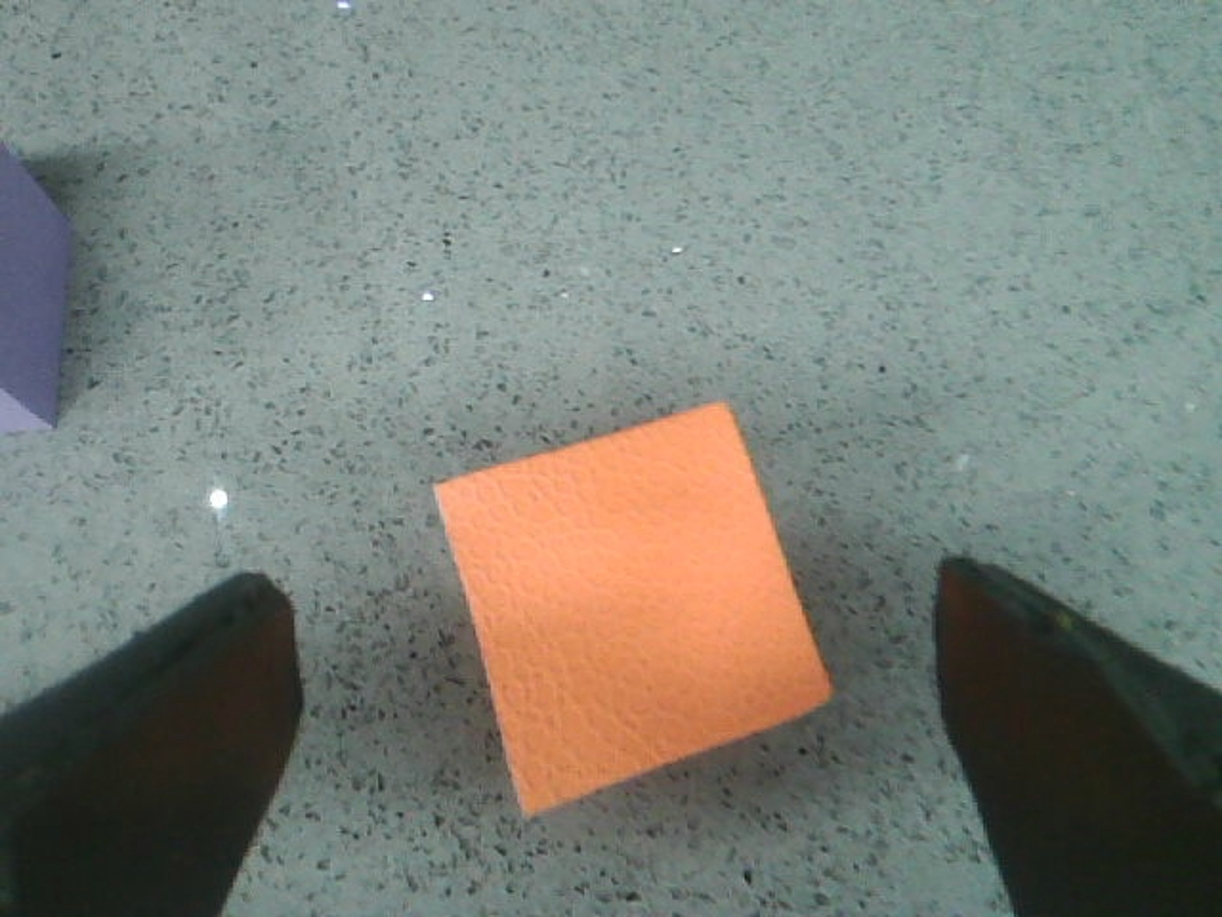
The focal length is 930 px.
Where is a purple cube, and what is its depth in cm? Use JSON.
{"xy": [21, 289], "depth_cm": 22.3}
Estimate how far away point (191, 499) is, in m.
0.23
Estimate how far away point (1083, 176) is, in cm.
28.5
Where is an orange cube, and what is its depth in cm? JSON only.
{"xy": [631, 604], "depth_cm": 16.9}
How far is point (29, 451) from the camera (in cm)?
23.3
